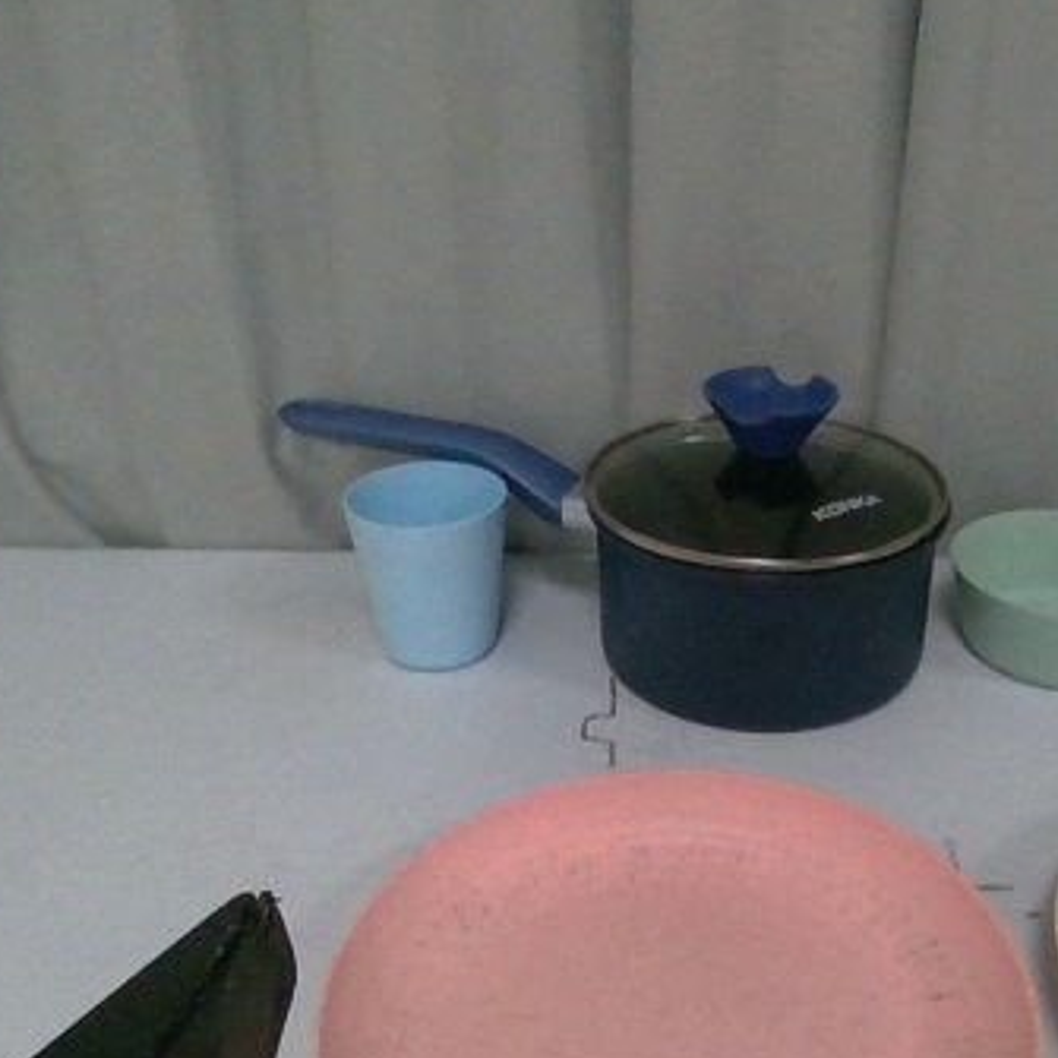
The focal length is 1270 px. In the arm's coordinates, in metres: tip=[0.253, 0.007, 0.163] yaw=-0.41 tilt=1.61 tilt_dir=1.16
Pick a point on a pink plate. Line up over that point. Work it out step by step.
Pink plate: at (677, 1053)
Where the gripper would land: below the picture
Gap right in the picture ≈ 0.004 m
Gap up in the picture ≈ 0.229 m
Picture right, in the arm's axes = (cos(yaw), sin(yaw)) = (cos(-0.41), sin(-0.41)) = (0.917, -0.399)
Picture up, in the arm's axes = (-sin(yaw), cos(yaw)) = (0.399, 0.917)
Move = gap right × picture right + gap up × picture up = 0.004 × (0.917, -0.399) + 0.229 × (0.399, 0.917) = (0.095, 0.208) m
New position = tip + move = (0.253, 0.007) + (0.095, 0.208) = (0.348, 0.215) m
Length of the move = √(0.095² + 0.208²) = 0.229 m
Already lined up (within 0.02 m)? 0.229 ≥ 0.02, so no
